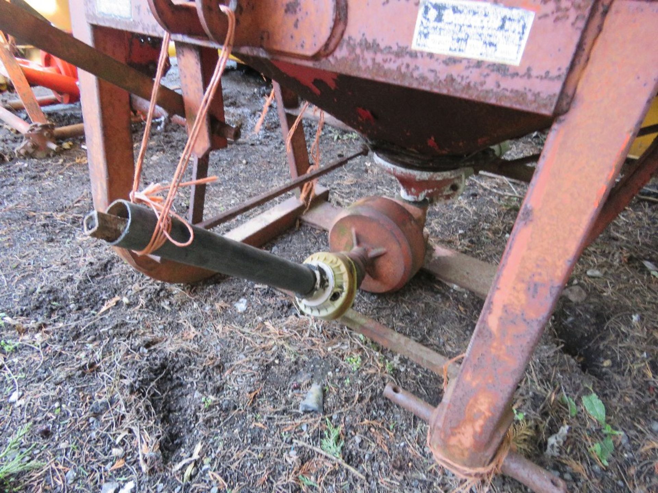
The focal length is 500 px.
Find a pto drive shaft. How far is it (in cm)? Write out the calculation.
Pixel: (234, 259)
Edge pixels: (88, 215), (354, 292)
Size in pixels = √((354 − 88)² + (292 − 215)²) = 277 px
Physical size ≈ 46.1 cm
Depth = focal length × physical size ÷ size in pixels = 500 × 46.1 ÷ 277 = 83.2 cm
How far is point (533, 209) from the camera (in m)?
0.638
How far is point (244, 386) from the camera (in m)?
1.097
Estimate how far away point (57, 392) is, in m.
1.061
